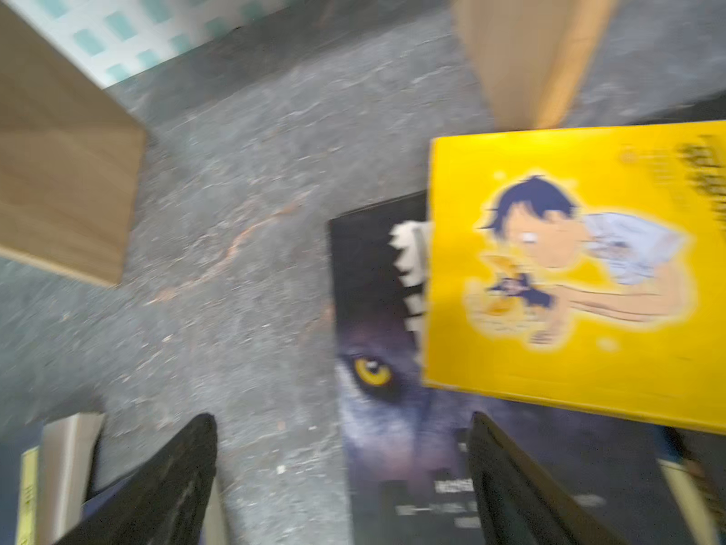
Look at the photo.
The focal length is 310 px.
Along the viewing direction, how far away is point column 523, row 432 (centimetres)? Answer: Point column 523, row 432 sits about 16.1 cm away.
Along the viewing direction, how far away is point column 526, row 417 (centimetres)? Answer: Point column 526, row 417 sits about 16.3 cm away.
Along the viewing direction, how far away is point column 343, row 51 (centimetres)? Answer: Point column 343, row 51 sits about 31.6 cm away.
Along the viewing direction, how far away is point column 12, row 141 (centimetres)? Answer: Point column 12, row 141 sits about 22.0 cm away.
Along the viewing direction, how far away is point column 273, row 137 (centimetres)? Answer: Point column 273, row 137 sits about 30.1 cm away.
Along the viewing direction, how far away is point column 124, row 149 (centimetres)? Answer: Point column 124, row 149 sits about 32.2 cm away.
